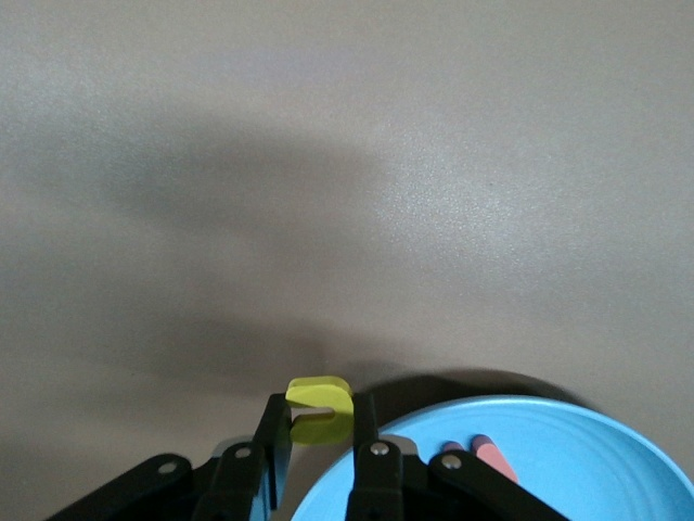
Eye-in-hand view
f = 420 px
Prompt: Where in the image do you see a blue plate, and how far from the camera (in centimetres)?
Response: column 543, row 466, 20 cm

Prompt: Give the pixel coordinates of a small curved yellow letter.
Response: column 341, row 413

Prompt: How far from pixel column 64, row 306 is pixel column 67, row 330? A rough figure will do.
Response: It comes to 1 cm.

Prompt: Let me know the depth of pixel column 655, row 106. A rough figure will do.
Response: Close to 17 cm.

